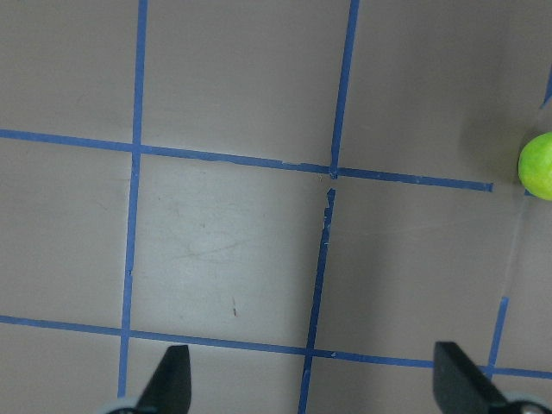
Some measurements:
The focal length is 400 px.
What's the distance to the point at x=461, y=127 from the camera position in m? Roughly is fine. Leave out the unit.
0.48
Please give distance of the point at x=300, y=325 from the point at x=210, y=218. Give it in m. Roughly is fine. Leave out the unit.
0.18
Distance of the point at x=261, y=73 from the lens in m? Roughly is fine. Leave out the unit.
0.47
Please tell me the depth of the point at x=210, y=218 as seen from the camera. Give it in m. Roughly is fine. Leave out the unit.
0.50
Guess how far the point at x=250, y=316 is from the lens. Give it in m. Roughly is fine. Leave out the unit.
0.52
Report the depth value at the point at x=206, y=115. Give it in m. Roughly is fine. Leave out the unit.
0.48
